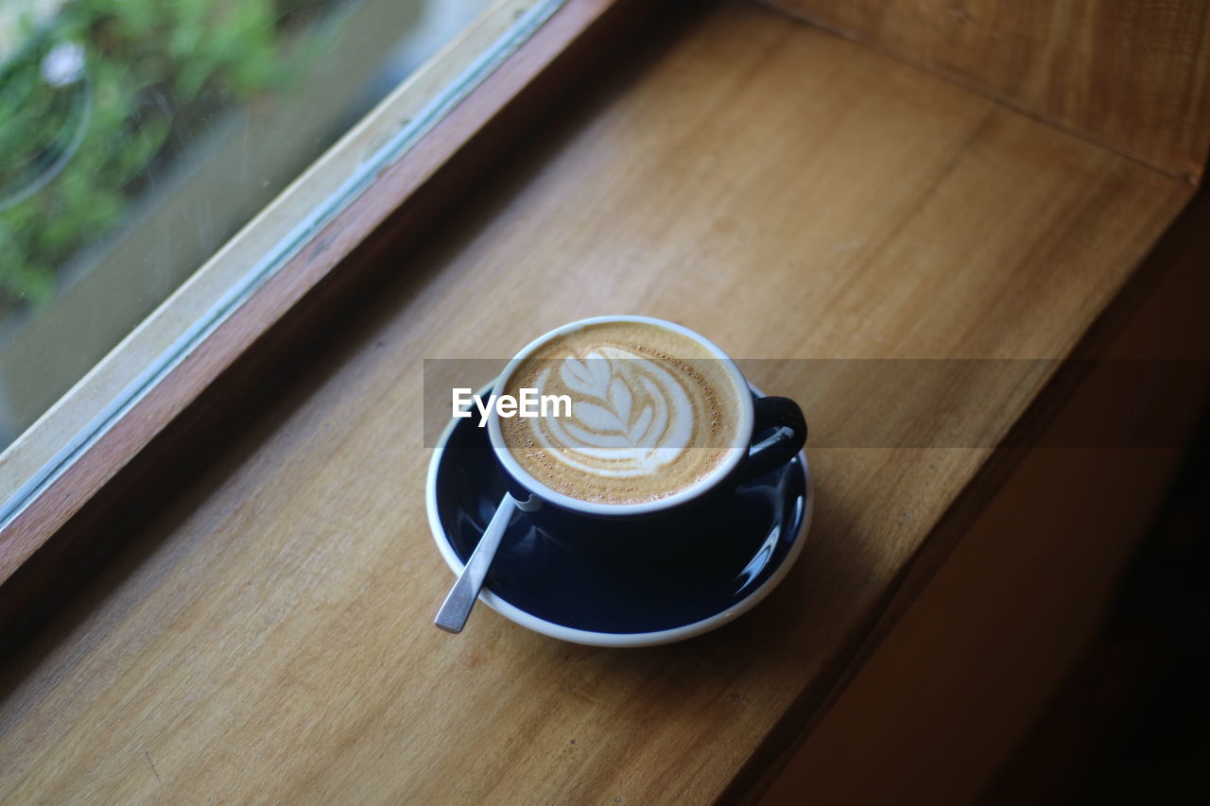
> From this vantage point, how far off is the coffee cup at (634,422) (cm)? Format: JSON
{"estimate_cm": 64.7}
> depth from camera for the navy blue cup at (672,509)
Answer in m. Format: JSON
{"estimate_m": 0.617}
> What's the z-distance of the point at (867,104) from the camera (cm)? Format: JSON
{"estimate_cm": 83.9}
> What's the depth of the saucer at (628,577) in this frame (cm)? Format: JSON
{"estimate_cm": 64.8}
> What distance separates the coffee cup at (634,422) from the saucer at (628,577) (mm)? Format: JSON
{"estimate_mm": 60}
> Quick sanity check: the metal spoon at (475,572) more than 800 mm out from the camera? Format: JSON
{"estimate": false}
